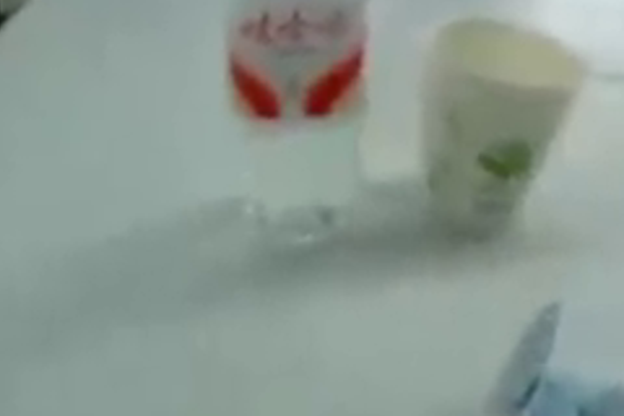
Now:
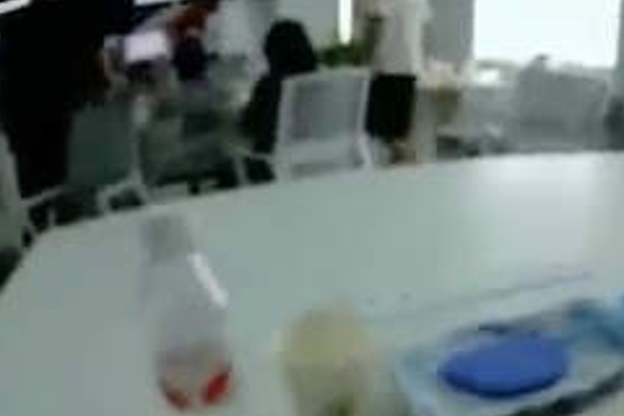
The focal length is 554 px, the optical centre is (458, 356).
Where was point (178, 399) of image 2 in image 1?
[264, 101]
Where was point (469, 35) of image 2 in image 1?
out of view
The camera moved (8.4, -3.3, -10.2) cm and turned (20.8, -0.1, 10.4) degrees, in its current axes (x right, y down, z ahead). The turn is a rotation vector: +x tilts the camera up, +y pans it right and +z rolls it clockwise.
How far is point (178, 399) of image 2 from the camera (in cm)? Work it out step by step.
In image 1: (264, 101)
Lens distortion: too large to triangulate
Depth by eye ≈ 28.2 cm
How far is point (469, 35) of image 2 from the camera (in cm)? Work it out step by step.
In image 1: out of view, so can't triangulate
Depth by eye ≈ 408.1 cm
